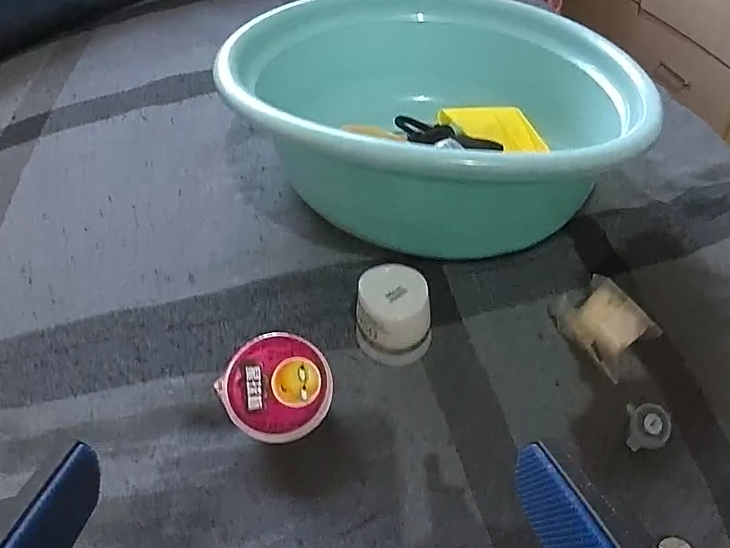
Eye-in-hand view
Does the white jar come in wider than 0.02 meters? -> yes
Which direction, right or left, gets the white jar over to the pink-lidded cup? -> left
